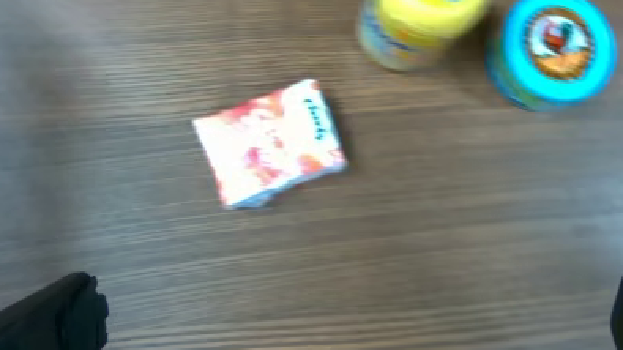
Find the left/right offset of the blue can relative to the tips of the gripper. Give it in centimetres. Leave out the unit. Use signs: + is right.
+12.0
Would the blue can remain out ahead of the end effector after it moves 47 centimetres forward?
no
